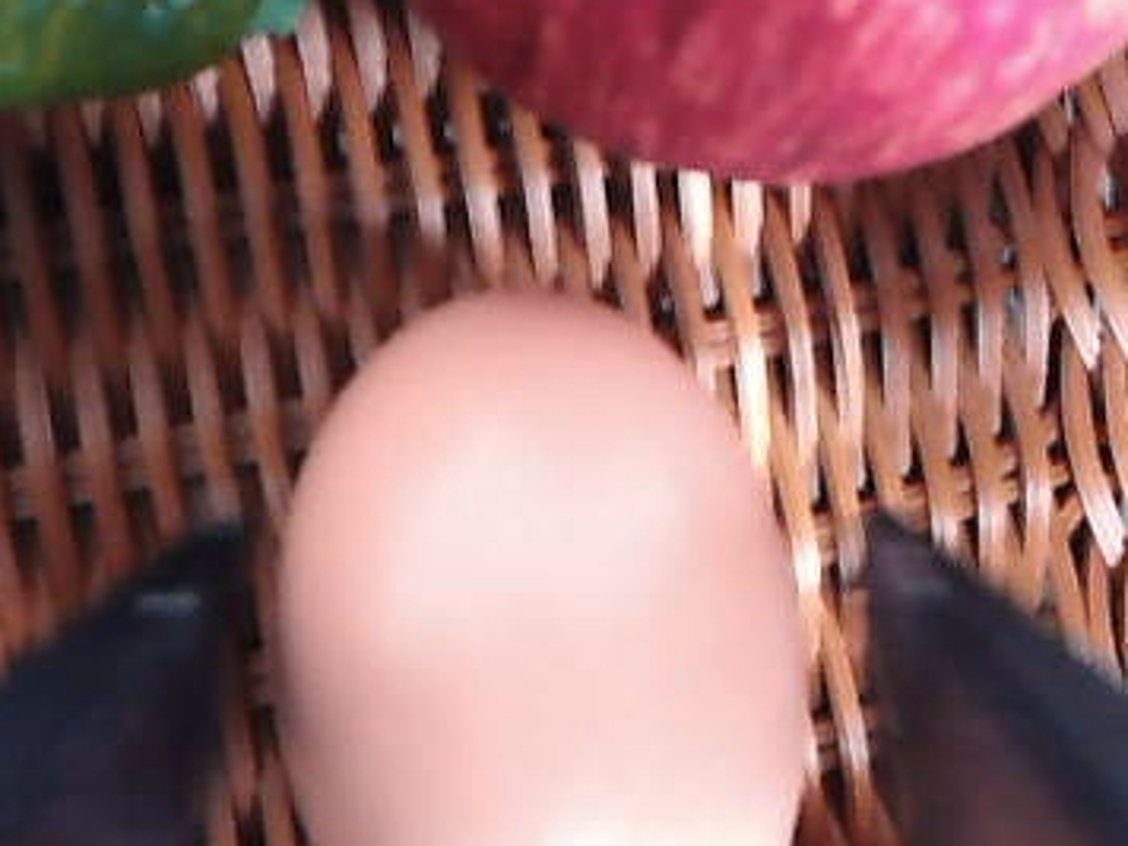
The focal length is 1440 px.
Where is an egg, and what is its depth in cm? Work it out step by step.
Pixel: (546, 717)
Opposite edges: (277, 633), (803, 633)
Apparent size = 803 - 277 = 526 px
Real size: about 4.1 cm
Depth = focal length * real size / apparent size = 1440 * 4.1 / 526 = 11.2 cm
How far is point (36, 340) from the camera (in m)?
0.14
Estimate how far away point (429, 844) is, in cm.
10.5
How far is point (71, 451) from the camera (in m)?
0.14
